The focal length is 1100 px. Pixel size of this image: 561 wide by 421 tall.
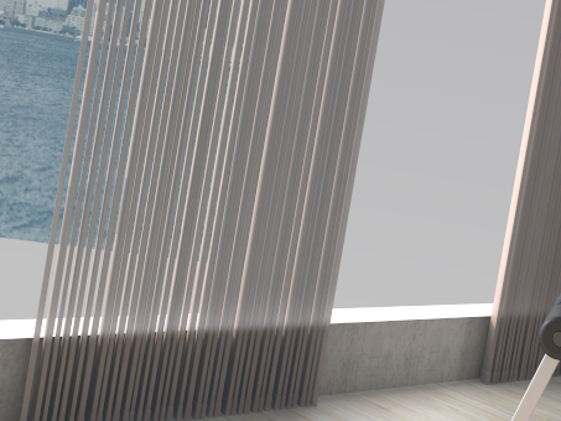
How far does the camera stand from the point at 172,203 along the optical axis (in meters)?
3.28

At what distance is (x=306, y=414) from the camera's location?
3.72 m

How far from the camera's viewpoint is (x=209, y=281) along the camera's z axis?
343cm

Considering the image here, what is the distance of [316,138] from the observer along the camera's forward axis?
11.9 feet

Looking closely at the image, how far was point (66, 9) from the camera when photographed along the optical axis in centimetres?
3178

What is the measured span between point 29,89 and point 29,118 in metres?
0.81

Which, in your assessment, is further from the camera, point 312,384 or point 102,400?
point 312,384

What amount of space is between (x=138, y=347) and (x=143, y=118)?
2.22 ft

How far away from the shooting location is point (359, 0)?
11.8 ft

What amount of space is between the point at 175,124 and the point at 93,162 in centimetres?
28

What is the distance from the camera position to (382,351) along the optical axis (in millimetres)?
4118

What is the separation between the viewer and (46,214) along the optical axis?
3256 centimetres

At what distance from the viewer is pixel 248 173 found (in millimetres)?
3446

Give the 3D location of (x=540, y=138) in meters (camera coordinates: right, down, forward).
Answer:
(1.05, -0.29, 4.37)

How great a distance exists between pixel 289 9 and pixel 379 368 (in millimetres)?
1439

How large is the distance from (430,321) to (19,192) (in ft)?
95.9

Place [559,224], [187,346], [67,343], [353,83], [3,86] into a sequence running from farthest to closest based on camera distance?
[3,86], [559,224], [353,83], [187,346], [67,343]

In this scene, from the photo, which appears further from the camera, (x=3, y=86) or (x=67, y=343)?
(x=3, y=86)

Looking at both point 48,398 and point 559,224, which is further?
point 559,224

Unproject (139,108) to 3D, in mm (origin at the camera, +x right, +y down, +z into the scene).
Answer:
(-400, -293, 3162)

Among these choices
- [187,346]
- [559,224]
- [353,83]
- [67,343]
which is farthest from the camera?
[559,224]

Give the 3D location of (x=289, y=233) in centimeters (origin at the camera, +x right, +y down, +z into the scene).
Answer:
(3, 7, 360)

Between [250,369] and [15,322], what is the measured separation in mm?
765
